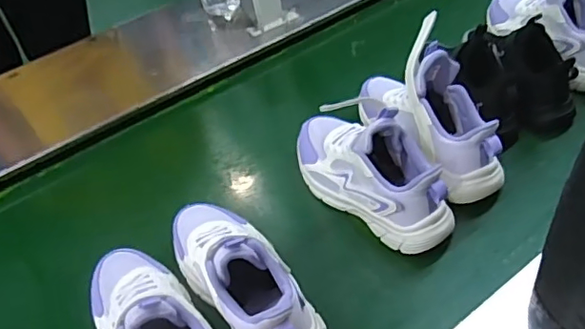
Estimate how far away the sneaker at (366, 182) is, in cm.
63.8
